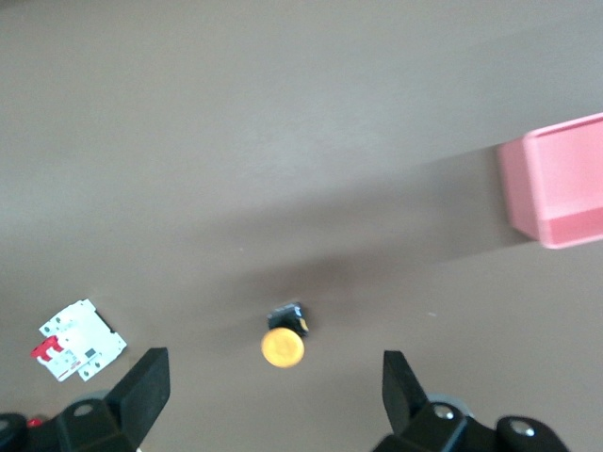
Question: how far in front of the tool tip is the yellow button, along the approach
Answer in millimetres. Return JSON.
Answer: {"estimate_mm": 176}

